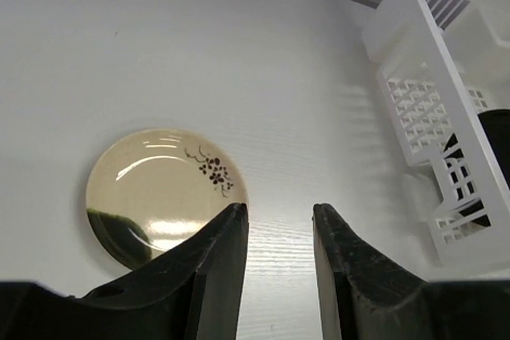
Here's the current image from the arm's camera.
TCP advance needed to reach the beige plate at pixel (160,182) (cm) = 16.0
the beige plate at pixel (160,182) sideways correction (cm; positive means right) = -12.2
